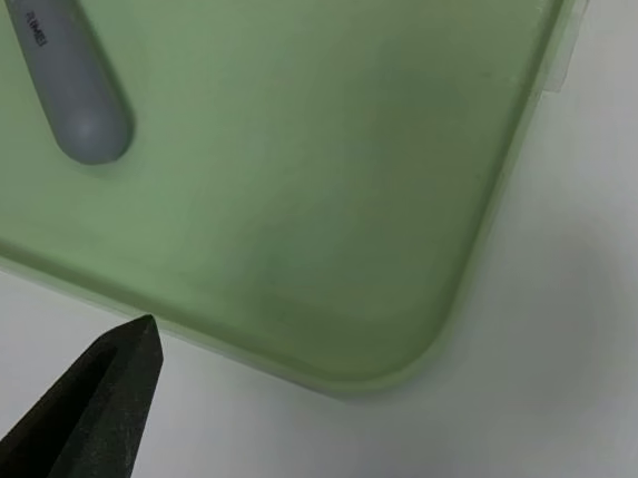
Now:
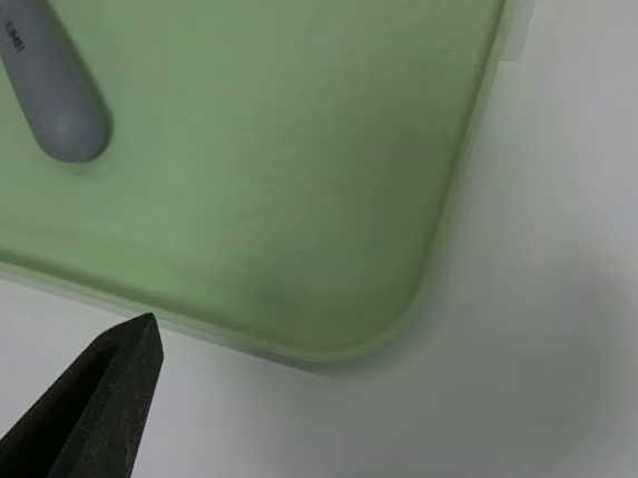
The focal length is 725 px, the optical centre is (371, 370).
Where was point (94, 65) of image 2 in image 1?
[117, 59]
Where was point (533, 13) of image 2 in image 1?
[578, 42]
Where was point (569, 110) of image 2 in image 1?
[608, 148]
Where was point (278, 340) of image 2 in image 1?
[297, 362]
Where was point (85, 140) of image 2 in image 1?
[107, 143]
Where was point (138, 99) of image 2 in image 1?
[162, 100]
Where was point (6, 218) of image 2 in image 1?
[20, 215]
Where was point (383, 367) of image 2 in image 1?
[402, 397]
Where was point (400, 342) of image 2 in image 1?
[420, 374]
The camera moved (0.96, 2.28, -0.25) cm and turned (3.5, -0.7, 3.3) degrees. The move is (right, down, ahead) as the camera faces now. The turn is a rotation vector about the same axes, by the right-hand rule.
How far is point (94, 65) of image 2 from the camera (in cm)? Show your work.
Same point in image 1: (117, 59)
Lens distortion: small
Without the rotation = (117, 59) rotated by (-3.5, 0.7, -3.3) degrees = (117, 126)
Parallax in y = 126 − 65 = 61 px
Pixels from centre = 126 − 370 = -244 px
Depth = (focal length × move down − pixels from centre × move ahead) / parallax = (725 × 2.28 − (-244) × (-0.25)) / 61 = (1653 − 61) / 61 = 1592 / 61 = 26.1 cm
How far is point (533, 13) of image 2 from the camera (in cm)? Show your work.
Same point in image 1: (578, 42)
Lens distortion: small
Without the rotation = (578, 42) rotated by (-3.5, 0.7, -3.3) degrees = (565, 82)
Parallax in y = 82 − 13 = 69 px
Pixels from centre = 82 − 370 = -288 px
Depth = (focal length × move down − pixels from centre × move ahead) / parallax = (725 × 2.28 − (-288) × (-0.25)) / 69 = (1653 − 72) / 69 = 1581 / 69 = 22.9 cm
